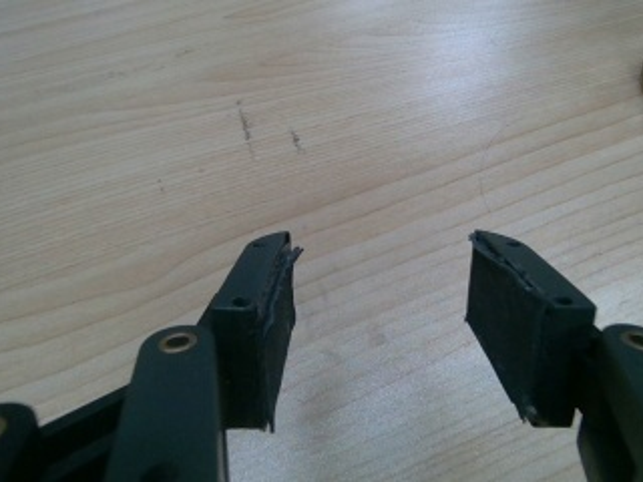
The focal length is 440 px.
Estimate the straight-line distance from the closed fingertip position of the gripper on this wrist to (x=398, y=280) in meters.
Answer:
0.049

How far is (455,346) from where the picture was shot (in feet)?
0.473

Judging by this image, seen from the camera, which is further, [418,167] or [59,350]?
[418,167]

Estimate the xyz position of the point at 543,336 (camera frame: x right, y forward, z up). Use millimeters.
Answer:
(37, 71, -16)

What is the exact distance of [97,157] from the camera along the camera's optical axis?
0.210 meters

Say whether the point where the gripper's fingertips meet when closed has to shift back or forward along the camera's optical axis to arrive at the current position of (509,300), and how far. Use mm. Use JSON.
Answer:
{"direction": "back", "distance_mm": 32}

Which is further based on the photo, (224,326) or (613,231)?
(613,231)

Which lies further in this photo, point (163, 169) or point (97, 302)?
point (163, 169)

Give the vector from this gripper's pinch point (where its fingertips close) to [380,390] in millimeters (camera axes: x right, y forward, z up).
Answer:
(5, 26, -40)

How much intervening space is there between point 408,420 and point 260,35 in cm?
22.0

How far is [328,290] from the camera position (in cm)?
16.0

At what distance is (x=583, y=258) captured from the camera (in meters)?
0.157

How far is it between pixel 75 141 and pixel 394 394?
19.1 centimetres

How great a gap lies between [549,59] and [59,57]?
0.273 meters

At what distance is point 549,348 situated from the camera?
7.1cm

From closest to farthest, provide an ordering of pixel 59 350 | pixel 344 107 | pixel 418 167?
pixel 59 350 < pixel 418 167 < pixel 344 107

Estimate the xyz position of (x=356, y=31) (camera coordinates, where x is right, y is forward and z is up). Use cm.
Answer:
(2.0, 24.7, 11.9)

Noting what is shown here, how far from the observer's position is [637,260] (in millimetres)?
154

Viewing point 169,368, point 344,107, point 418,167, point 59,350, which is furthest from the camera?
point 344,107

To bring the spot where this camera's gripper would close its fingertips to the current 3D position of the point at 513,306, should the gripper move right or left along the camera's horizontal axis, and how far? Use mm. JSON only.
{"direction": "right", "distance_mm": 22}

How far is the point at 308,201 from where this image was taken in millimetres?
183

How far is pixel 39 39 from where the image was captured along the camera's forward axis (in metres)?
0.269

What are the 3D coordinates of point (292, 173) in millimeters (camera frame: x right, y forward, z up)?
(-13, 193, 30)

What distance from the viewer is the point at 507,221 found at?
0.552 ft

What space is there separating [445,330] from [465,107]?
0.114 meters

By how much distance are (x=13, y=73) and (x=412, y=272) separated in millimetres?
252

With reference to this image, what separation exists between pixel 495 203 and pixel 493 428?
8.6cm
